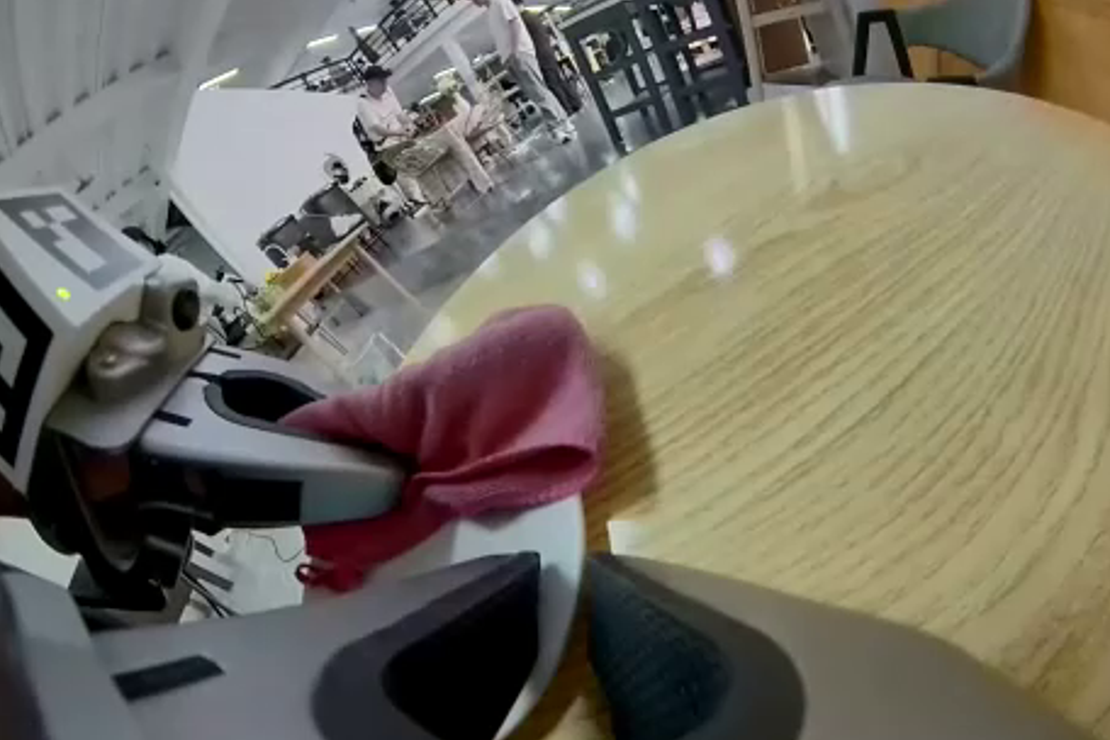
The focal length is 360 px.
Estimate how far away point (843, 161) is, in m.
0.17
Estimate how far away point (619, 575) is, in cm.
8.9
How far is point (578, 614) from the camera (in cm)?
10.7
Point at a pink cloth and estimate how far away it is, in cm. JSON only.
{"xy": [495, 422], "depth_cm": 13.9}
